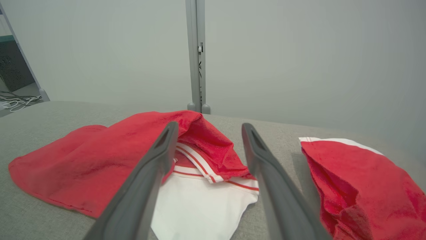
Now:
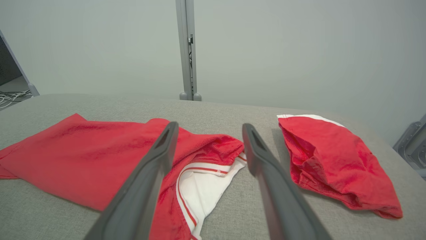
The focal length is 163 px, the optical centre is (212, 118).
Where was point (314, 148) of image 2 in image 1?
[355, 191]
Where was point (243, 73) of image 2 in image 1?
[256, 83]
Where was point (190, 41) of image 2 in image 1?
[200, 50]
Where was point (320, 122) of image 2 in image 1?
[354, 149]
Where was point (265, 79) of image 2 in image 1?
[280, 91]
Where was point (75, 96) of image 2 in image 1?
[77, 105]
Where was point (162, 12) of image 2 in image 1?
[172, 19]
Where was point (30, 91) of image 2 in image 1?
[42, 96]
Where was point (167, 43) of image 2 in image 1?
[176, 51]
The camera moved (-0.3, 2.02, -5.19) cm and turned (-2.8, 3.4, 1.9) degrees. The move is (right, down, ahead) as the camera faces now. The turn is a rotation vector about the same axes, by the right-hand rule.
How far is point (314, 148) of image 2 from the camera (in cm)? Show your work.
Same point in image 1: (355, 191)
Lens distortion: too large to triangulate
Depth by eye ≈ 22.1 cm
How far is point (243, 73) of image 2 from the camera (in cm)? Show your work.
Same point in image 1: (256, 83)
Lens distortion: small
Without the rotation = (256, 83) rotated by (2.8, -3.4, -1.9) degrees = (245, 74)
Shift in x = 245 - 243 = 2 px, too small to triangulate
Depth by eye ≈ 69.6 cm
